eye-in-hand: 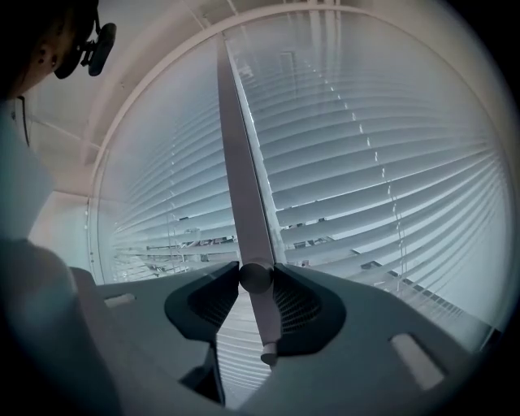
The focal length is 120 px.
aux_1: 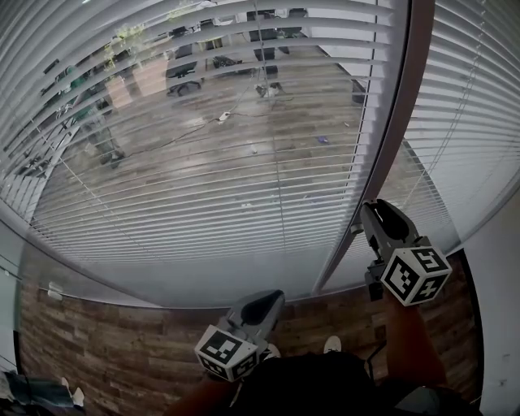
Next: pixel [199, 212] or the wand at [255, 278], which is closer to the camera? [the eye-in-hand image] The wand at [255, 278]
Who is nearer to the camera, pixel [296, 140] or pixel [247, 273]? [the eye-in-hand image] Pixel [247, 273]
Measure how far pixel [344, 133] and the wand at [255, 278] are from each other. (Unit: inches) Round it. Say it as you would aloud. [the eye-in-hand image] Eight inches
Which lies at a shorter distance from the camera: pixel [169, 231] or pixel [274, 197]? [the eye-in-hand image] Pixel [274, 197]
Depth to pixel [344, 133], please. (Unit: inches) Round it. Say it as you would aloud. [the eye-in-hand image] Five inches
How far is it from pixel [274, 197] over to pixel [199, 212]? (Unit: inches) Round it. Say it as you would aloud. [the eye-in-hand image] Five inches
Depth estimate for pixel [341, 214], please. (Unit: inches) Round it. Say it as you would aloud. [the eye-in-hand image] Five inches
